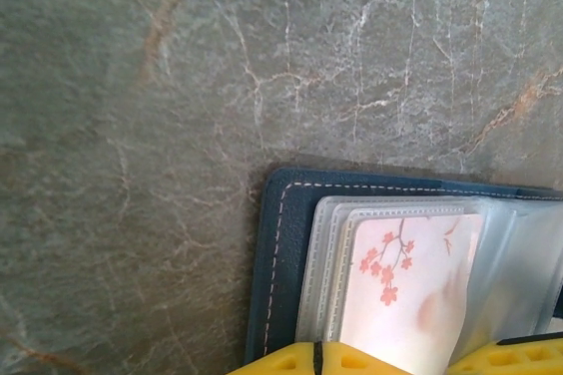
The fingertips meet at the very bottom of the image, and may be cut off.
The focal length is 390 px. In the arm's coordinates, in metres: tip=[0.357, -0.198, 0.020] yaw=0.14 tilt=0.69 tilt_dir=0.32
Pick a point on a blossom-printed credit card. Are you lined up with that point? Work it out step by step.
Blossom-printed credit card: pixel (407, 278)
Spot straight below the gripper: (295, 345)
Gap right in the image ≈ 0.030 m
Gap up in the image ≈ 0.013 m
Image right, in the arm's axes = (cos(yaw), sin(yaw)) = (cos(0.14), sin(0.14)) = (0.990, 0.140)
Image up, in the arm's axes = (-sin(yaw), cos(yaw)) = (-0.140, 0.990)
Move = gap right * image right + gap up * image up = 0.030 * (0.990, 0.140) + 0.013 * (-0.140, 0.990) = (0.028, 0.017) m
Target = tip + move = (0.357, -0.198) + (0.028, 0.017) = (0.385, -0.181) m
Distance to move = sqrt(0.028^2 + 0.017^2) = 0.033 m
Lined up (within 0.02 m)? 0.033 >= 0.02, so no
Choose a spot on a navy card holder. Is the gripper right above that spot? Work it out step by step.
Navy card holder: pixel (280, 267)
Spot straight below the gripper: (295, 345)
Gap right in the image ≈ -0.006 m
Gap up in the image ≈ 0.025 m
Image right, in the arm's axes = (cos(yaw), sin(yaw)) = (cos(0.14), sin(0.14)) = (0.990, 0.140)
Image up, in the arm's axes = (-sin(yaw), cos(yaw)) = (-0.140, 0.990)
Move = gap right * image right + gap up * image up = -0.006 * (0.990, 0.140) + 0.025 * (-0.140, 0.990) = (-0.009, 0.024) m
Target = tip + move = (0.357, -0.198) + (-0.009, 0.024) = (0.348, -0.174) m
Distance to move = sqrt((-0.009)^2 + 0.024^2) = 0.026 m
Lined up (within 0.02 m)? 0.026 >= 0.02, so no
